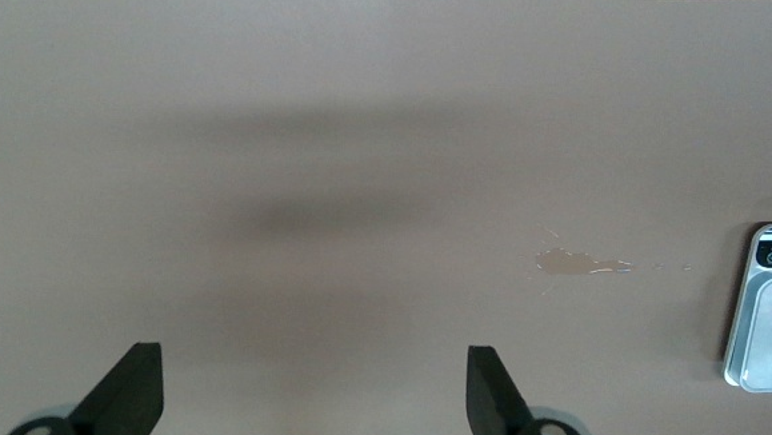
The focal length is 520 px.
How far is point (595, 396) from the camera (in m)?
0.62
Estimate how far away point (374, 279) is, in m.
0.56
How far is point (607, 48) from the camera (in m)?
0.51
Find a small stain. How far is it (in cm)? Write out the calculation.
Location: (556, 262)
Endpoints: (536, 261), (620, 261)
Size in pixels = 620 - 536 = 84 px
Physical size ~ 9.6 cm
Depth = focal length * physical size / size in pixels = 520 * 9.6 / 84 = 59.4 cm
